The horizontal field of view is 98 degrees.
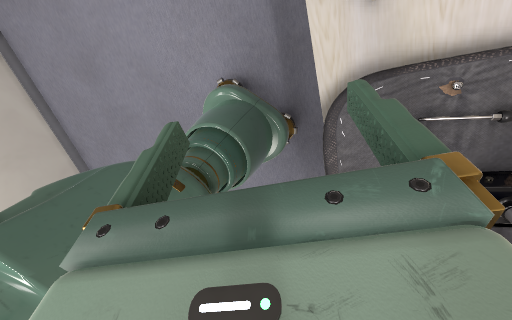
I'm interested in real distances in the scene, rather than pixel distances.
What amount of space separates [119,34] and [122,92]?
1.195 ft

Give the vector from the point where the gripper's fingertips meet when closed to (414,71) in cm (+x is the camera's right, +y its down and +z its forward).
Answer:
(25.4, -11.4, 21.3)

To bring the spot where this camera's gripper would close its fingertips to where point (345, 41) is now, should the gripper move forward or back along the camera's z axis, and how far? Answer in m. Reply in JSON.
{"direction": "forward", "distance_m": 0.270}

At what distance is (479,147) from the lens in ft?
1.263

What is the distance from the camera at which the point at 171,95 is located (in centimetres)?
144.6

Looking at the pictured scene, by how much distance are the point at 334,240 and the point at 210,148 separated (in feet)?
2.461

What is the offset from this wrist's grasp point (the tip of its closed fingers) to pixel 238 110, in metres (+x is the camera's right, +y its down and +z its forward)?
(-0.077, -0.180, 0.795)

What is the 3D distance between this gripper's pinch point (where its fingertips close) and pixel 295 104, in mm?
1152

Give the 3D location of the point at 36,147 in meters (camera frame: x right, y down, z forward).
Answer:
(-1.697, -0.097, 1.728)

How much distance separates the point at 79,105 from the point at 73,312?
2171 mm

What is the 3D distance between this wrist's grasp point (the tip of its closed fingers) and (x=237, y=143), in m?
0.707

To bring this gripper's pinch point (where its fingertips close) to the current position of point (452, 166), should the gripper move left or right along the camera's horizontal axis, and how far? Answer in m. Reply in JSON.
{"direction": "right", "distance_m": 0.059}

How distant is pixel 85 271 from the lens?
61 millimetres

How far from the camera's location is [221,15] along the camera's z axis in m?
1.144

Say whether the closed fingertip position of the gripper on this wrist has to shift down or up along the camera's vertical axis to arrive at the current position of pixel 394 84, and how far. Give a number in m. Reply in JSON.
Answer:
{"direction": "up", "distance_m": 0.098}

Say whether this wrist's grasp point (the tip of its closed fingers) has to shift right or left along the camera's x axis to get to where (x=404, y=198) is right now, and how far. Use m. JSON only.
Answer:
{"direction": "right", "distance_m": 0.033}

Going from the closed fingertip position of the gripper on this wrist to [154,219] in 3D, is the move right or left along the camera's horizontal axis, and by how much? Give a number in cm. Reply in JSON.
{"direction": "left", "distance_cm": 3.5}

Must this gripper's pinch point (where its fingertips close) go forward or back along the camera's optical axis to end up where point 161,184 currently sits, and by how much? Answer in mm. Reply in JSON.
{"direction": "back", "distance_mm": 29}

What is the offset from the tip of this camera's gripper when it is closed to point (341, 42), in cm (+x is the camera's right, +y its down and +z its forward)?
(15.8, -19.2, 27.2)

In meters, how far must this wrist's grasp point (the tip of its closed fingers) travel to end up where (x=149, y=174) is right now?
0.077
